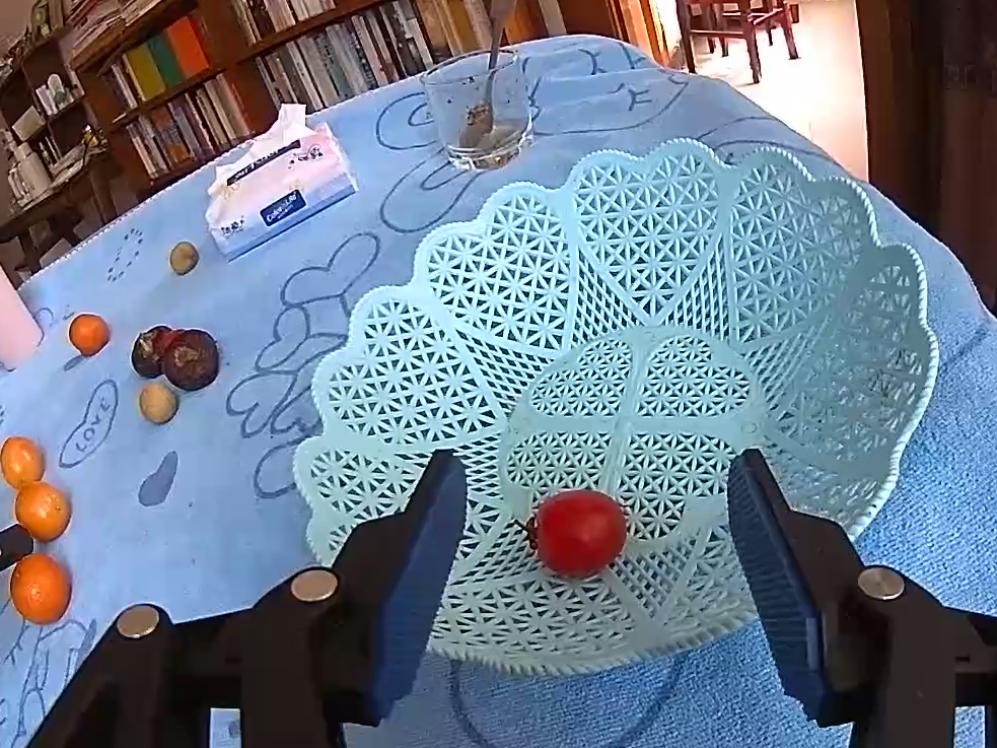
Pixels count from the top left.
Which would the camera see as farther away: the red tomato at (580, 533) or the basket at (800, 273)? the basket
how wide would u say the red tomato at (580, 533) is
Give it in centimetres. roughly 3.0 cm
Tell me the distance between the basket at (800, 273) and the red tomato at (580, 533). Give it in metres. roughly 0.124 m
